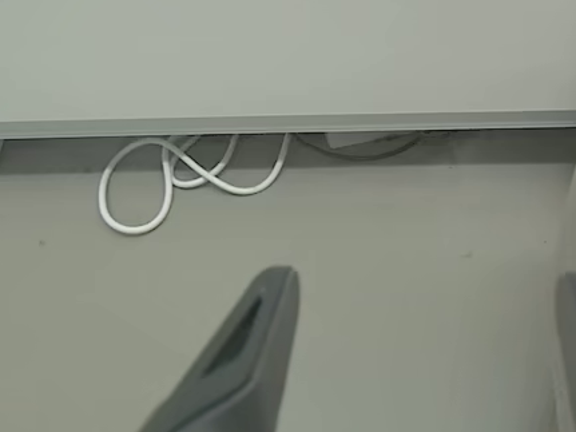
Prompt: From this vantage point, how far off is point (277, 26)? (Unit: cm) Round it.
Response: 61

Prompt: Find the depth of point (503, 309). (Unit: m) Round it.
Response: 0.55

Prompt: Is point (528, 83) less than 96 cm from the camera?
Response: Yes.

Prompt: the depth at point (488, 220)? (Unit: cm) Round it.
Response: 63

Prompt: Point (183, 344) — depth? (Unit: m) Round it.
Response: 0.58

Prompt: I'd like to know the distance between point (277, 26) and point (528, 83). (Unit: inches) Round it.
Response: 9

